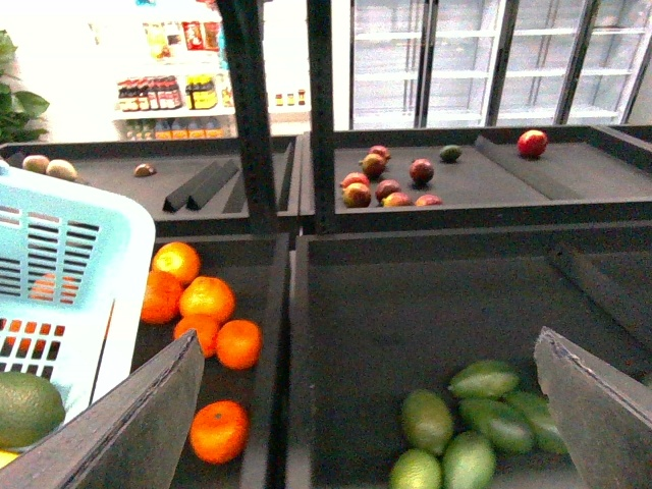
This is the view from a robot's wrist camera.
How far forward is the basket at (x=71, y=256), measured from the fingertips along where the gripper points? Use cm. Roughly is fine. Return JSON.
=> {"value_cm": 26}
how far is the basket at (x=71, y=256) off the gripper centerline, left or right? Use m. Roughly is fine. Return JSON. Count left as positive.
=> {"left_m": 0.26}
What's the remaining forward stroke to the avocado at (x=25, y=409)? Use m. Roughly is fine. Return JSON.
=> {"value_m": 0.15}
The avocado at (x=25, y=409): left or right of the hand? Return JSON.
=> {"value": "left"}
